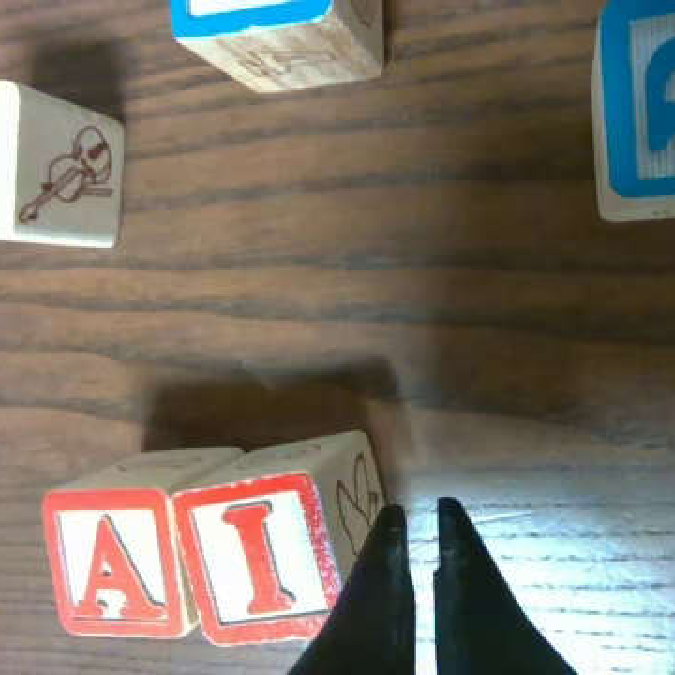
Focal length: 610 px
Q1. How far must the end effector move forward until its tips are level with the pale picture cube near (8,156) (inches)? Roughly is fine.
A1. Close to 2 inches.

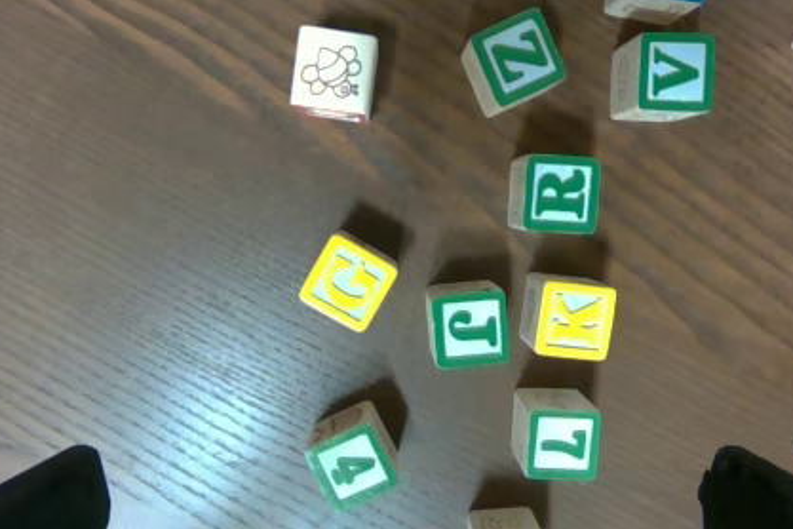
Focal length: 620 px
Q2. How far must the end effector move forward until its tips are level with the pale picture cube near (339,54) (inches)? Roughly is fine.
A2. Close to 7 inches.

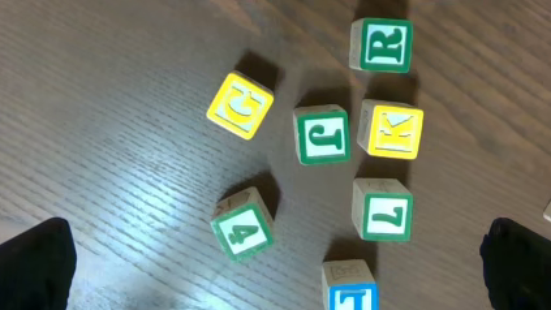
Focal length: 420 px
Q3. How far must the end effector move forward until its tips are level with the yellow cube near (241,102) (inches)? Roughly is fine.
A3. Close to 6 inches.

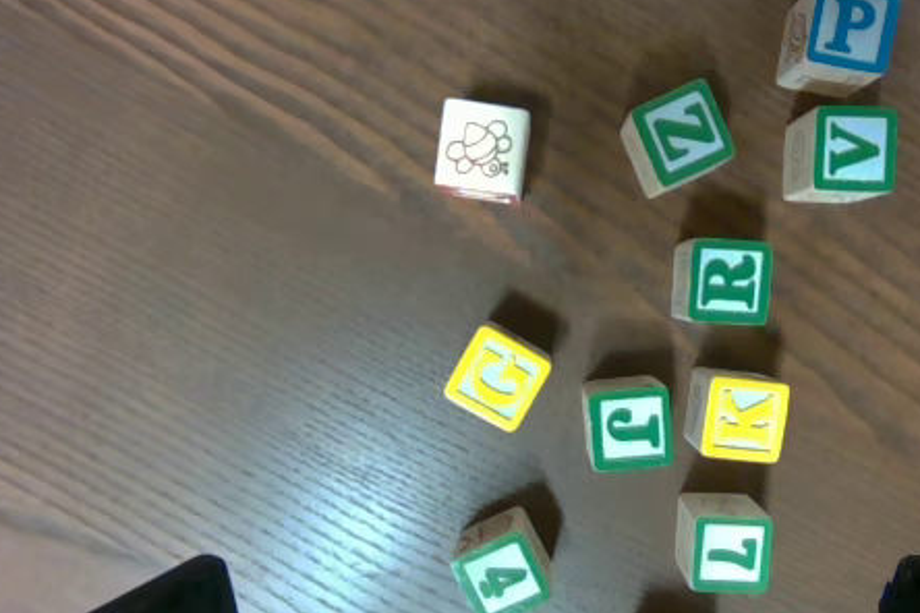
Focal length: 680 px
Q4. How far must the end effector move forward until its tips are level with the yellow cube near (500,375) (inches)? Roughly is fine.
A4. Close to 6 inches.

